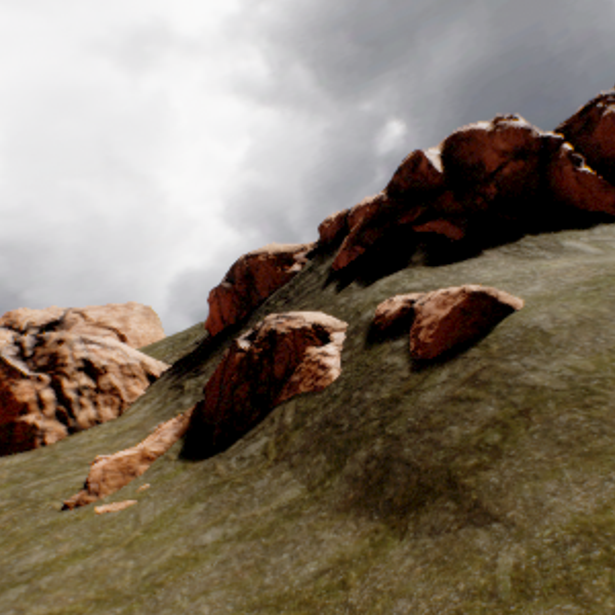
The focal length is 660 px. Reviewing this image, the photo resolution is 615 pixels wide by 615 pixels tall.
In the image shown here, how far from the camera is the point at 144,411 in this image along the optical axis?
30.2 metres

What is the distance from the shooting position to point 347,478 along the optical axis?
1376cm

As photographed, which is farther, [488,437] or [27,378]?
[27,378]

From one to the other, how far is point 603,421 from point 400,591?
4.75 m

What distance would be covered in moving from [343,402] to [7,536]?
1056 cm

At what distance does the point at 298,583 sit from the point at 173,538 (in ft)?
16.1

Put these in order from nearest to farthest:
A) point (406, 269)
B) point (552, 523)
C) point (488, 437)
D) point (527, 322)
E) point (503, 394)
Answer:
point (552, 523) → point (488, 437) → point (503, 394) → point (527, 322) → point (406, 269)

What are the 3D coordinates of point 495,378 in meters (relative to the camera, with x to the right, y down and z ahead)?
(4.05, 1.55, 13.81)

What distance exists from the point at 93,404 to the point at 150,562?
1908 centimetres

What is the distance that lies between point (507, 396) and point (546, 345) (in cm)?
193

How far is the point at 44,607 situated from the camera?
13692 mm

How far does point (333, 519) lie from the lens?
42.2ft

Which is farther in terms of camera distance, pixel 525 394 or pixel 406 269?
pixel 406 269

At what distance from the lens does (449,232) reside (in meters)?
24.1

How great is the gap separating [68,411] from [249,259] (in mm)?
11694

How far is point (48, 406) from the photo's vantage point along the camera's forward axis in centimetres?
3102

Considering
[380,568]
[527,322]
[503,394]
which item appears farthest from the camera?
[527,322]

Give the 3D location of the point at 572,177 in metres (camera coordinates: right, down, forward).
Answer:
(10.30, -4.95, 24.98)

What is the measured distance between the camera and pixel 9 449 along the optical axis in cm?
2961

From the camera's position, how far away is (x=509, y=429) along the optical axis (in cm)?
1212

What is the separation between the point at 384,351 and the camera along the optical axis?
18.0 metres

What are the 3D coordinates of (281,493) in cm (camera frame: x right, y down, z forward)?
(-55, 432, 1503)

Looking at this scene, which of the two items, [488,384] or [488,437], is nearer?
[488,437]
